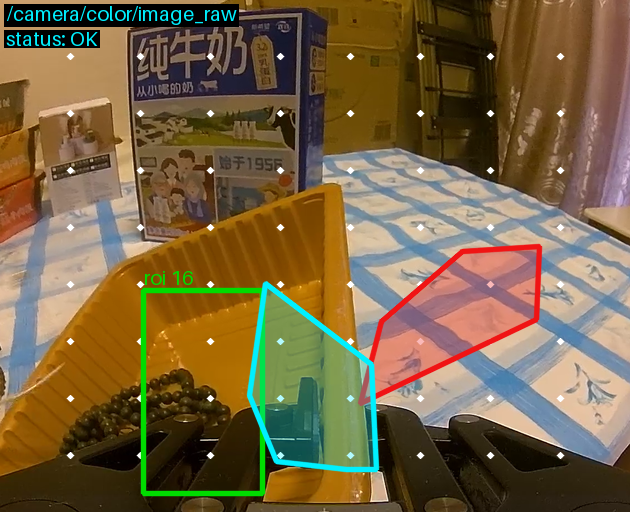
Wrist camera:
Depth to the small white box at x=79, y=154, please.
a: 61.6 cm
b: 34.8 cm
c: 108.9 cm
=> a
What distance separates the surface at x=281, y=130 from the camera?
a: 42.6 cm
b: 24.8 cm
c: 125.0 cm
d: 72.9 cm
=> a
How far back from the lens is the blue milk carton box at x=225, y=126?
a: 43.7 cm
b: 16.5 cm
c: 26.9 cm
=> a
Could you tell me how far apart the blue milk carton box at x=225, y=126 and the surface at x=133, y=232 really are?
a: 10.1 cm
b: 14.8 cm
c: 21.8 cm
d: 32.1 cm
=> c
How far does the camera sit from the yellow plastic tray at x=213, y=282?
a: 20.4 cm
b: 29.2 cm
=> b
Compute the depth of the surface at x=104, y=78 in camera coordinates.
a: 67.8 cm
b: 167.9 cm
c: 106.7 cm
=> c
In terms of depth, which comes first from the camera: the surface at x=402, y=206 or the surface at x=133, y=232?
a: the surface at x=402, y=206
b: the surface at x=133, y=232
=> b
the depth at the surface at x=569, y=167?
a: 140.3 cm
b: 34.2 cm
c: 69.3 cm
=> a
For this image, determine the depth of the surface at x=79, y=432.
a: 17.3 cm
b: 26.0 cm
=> a
